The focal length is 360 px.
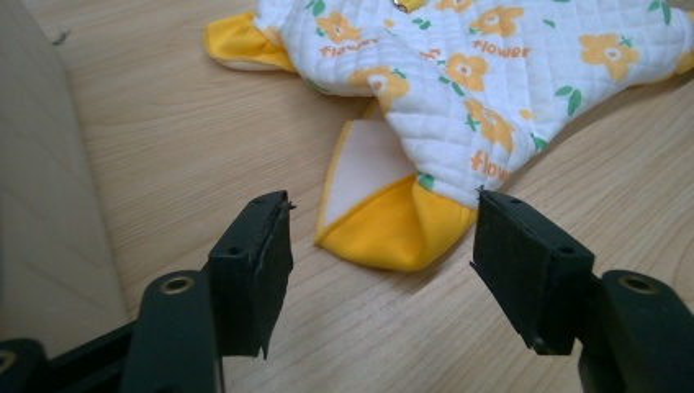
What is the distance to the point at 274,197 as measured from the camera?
96 mm

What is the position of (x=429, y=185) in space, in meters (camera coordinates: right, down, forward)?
(0.033, -0.004, 0.143)

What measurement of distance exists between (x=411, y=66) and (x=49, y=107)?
16.3cm

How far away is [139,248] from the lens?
15.8cm

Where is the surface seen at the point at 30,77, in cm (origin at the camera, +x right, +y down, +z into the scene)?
(-13.4, -5.0, 15.0)

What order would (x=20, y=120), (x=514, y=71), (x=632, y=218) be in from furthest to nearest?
(x=514, y=71)
(x=632, y=218)
(x=20, y=120)

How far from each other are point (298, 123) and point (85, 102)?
13.0 cm

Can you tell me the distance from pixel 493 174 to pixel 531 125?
0.05 meters

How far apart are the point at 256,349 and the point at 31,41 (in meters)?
0.21

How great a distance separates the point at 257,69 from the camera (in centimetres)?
22.0

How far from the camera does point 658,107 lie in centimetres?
20.1

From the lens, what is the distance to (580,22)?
0.645ft

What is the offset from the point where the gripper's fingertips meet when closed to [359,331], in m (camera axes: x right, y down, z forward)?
(-0.005, 0.045, 0.024)

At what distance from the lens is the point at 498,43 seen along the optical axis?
0.658 feet

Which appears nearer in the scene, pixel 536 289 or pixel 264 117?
pixel 536 289

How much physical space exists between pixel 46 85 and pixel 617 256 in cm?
27.2

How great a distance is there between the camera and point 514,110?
18.1cm

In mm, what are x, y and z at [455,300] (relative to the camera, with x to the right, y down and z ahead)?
(44, 42, 143)

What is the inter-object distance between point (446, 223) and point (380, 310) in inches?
1.70

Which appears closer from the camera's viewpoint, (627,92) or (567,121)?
(567,121)

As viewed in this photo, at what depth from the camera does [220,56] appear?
0.22m

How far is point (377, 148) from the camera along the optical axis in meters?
0.18

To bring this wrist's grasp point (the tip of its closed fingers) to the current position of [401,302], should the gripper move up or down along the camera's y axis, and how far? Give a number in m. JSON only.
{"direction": "down", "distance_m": 0.035}

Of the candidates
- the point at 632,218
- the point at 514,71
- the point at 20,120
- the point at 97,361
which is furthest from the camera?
the point at 514,71

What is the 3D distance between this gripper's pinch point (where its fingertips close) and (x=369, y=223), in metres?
0.04

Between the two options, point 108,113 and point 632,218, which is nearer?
point 632,218

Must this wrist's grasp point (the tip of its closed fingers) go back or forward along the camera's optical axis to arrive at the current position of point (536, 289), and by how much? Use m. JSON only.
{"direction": "back", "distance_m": 0.041}
